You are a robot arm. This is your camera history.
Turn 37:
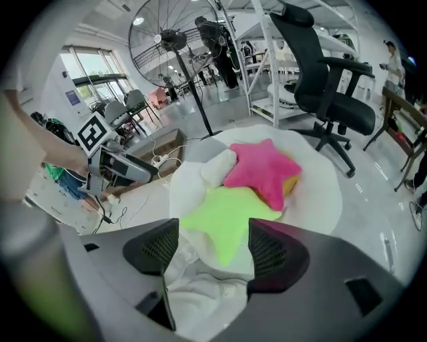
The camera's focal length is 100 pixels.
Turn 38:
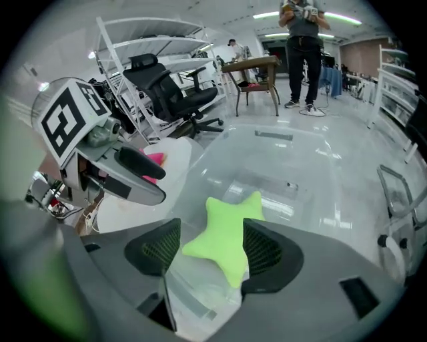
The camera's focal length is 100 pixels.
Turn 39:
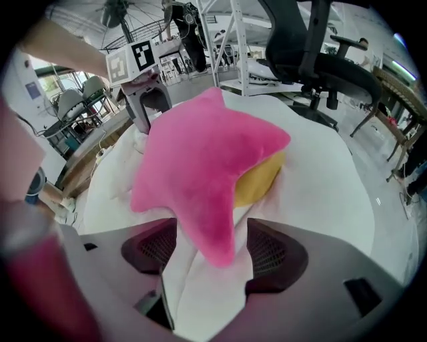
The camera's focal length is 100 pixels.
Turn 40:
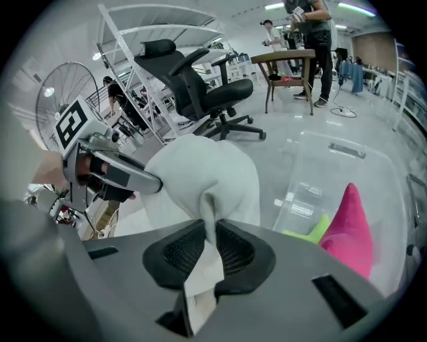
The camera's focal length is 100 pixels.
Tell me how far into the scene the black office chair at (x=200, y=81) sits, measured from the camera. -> 79.2cm
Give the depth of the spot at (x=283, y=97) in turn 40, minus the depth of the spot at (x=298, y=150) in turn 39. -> 105.8cm
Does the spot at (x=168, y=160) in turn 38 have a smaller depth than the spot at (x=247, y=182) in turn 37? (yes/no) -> No
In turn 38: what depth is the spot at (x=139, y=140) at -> 141.8cm
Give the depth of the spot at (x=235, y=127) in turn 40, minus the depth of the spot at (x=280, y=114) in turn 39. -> 58.0cm
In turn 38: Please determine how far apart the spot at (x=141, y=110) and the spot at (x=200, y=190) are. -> 113.5cm
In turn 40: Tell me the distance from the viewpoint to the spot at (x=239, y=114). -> 132.1cm
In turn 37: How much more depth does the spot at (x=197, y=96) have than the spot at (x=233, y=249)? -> 52.3cm
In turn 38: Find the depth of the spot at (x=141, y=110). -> 90.2cm
